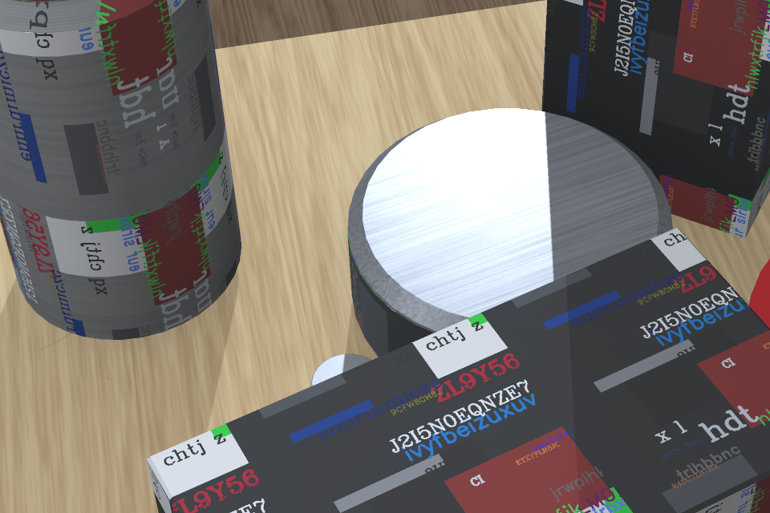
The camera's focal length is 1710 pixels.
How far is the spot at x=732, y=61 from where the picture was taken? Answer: Depth: 17.3 in.
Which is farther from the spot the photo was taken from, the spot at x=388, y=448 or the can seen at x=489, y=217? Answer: That would be the can seen at x=489, y=217.
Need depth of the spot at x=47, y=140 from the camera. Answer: 15.9 in, roughly.
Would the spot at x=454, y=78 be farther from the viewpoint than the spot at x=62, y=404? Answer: yes
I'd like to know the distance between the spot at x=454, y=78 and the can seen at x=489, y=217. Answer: Around 3.9 in.
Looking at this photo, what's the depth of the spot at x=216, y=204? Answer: I'd estimate 17.6 in.
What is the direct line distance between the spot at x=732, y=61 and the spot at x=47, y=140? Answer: 6.9 in
